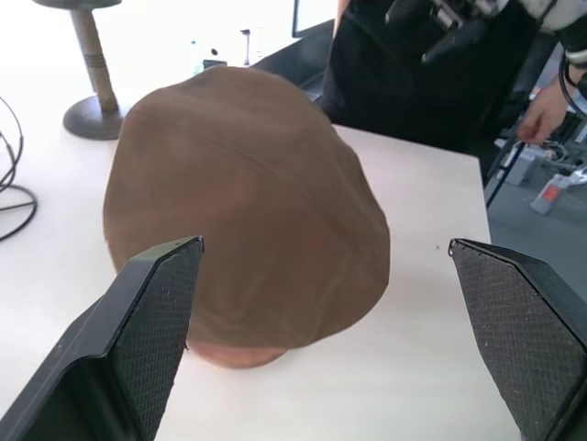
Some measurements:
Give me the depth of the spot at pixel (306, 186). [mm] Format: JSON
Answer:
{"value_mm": 190}
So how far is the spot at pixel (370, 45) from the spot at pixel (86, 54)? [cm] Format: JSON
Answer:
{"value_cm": 48.8}
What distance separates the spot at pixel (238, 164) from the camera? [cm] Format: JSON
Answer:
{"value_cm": 18.7}
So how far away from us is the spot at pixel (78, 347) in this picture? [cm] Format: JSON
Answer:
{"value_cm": 5.8}
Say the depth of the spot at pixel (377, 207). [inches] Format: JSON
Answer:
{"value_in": 9.7}
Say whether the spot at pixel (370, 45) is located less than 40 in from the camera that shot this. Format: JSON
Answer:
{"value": true}
